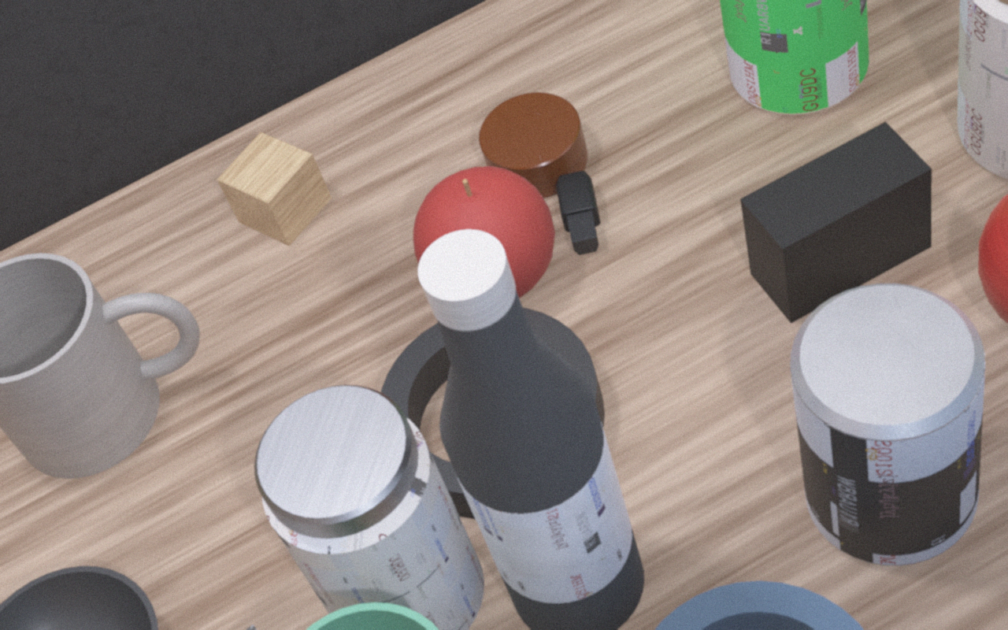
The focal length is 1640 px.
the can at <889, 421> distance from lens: 61.9 cm.
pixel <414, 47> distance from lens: 95.6 cm.
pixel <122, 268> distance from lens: 90.0 cm.
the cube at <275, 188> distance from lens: 85.9 cm.
